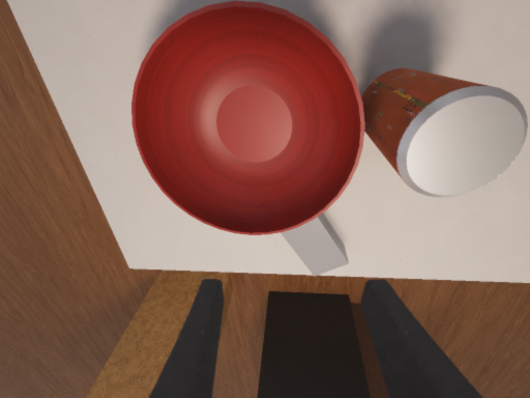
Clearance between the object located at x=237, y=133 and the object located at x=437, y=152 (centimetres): 0.6
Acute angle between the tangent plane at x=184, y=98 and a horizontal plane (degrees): 42
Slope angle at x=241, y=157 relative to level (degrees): 3
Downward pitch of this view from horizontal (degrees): 58
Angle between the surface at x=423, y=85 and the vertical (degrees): 0
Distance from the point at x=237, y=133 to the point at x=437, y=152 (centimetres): 18.5
